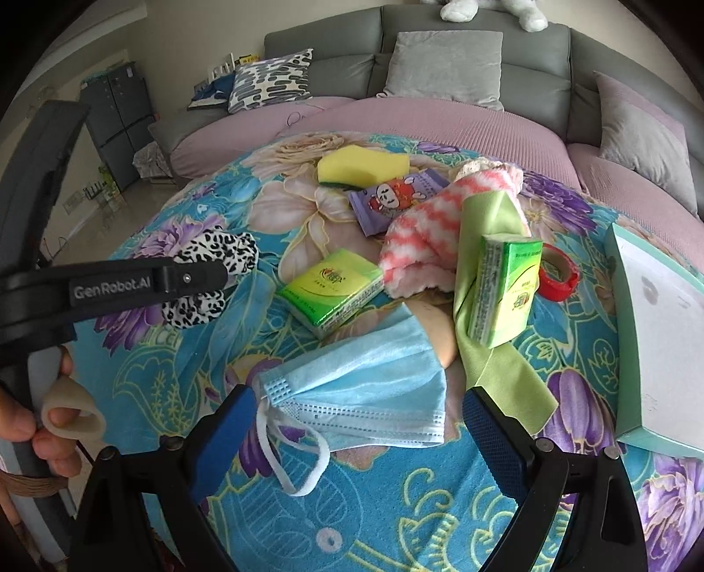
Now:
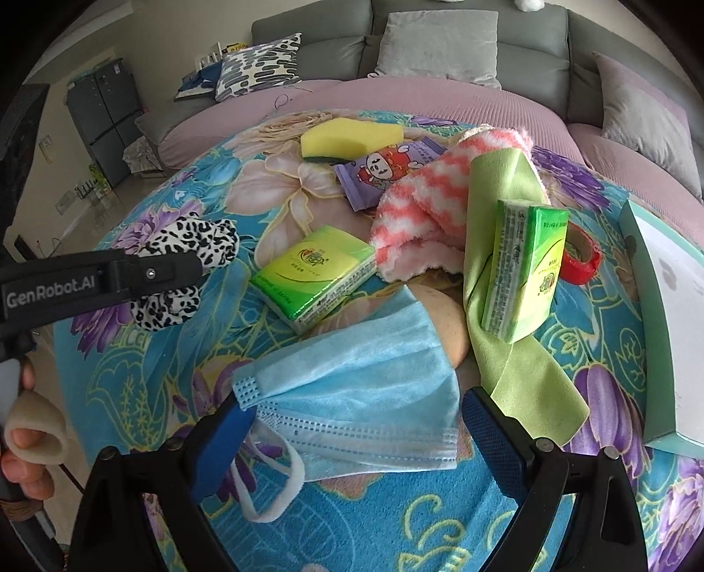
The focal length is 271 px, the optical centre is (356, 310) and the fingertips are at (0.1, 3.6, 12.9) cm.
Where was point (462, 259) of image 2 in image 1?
[454, 280]
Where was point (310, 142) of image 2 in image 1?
[326, 169]
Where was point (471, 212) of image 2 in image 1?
[461, 243]
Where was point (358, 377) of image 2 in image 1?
[372, 374]
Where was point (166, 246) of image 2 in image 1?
[196, 255]
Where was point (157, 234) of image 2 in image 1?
[188, 244]
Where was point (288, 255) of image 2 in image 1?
[311, 273]
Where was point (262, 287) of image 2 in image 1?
[290, 298]
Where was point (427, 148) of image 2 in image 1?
[430, 179]
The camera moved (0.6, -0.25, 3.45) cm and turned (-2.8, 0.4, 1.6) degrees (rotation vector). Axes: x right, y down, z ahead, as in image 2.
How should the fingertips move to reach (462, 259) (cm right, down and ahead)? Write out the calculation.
Match in image 1: (454, 280)
Lens distortion: small
Without the rotation = (454, 280) rotated by (2.8, -0.4, -1.6) degrees = (451, 264)
Shift in x = 451 - 462 = -11 px
Pixels from centre = 451 - 356 = 95 px
Depth = (focal length × move right - pixels from centre × move ahead) / shift = (271 × 0.6 - 95 × 3.45) / (-11) = (162.6 - 327.75) / (-11) = -165.15 / (-11) = 15.0 cm
Right of the camera ≈ 6.2 cm
Down from the camera ≈ -3.0 cm
Offset = (right, down, depth) - fingertips = (6.2, -3.0, 15.0) - (0.1, 3.6, 12.9) = (6.1, -6.6, 2.1) cm
Between the fingers? no
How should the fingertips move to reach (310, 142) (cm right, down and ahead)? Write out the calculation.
Match in image 1: (326, 169)
Lens distortion: too large to triangulate
Depth by eye ≈ 23.4 cm
Right of the camera ≈ -4.7 cm
Down from the camera ≈ -17.0 cm
Offset = (right, down, depth) - fingertips = (-4.7, -17.0, 23.4) - (0.1, 3.6, 12.9) = (-4.8, -20.6, 10.5) cm
Between the fingers? no
